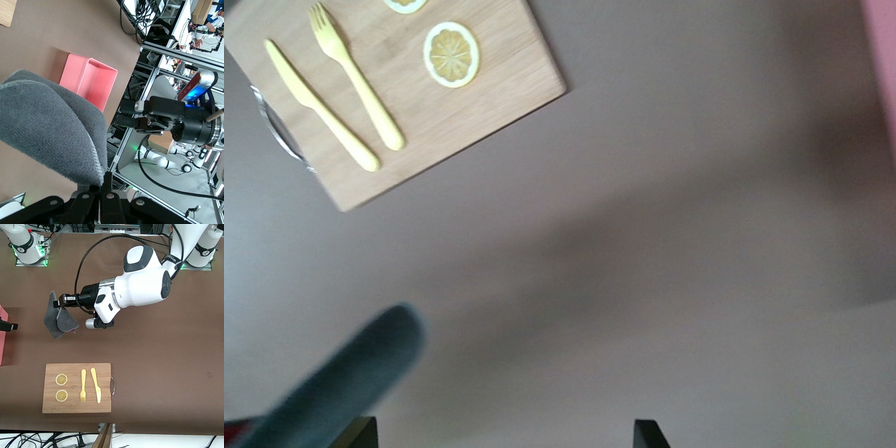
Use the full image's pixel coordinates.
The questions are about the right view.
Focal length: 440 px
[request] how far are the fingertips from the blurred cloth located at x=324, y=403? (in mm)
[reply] approx. 197 mm
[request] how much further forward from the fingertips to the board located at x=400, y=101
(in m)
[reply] approx. 0.335 m
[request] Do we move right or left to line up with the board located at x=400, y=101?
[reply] left
